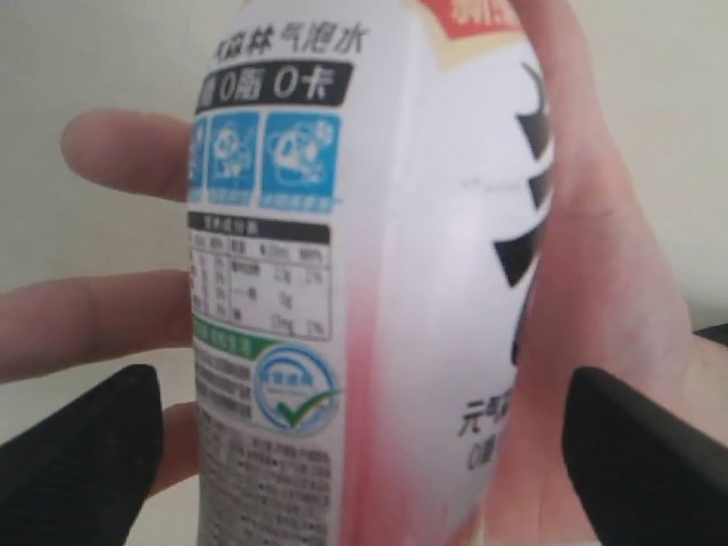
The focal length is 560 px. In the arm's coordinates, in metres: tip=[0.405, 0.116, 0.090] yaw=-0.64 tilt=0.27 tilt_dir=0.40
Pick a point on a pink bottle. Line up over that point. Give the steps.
Pink bottle: at (377, 284)
Spot straight below the gripper: (369, 408)
Error right in the picture ≈ -0.006 m
Error up in the picture ≈ 0.034 m
Picture right, in the arm's axes = (cos(yaw), sin(yaw)) = (cos(-0.64), sin(-0.64)) = (0.802, -0.597)
Picture up, in the arm's axes = (-sin(yaw), cos(yaw)) = (0.597, 0.802)
Move = error right · picture right + error up · picture up = -0.006 · (0.802, -0.597) + 0.034 · (0.597, 0.802) = (0.015, 0.031) m
New position = tip + move = (0.405, 0.116) + (0.015, 0.031) = (0.420, 0.147) m
Distance to move = √(0.015² + 0.031²) = 0.034 m
Lined up already (within 0.02 m)? 0.034 ≥ 0.02, so no
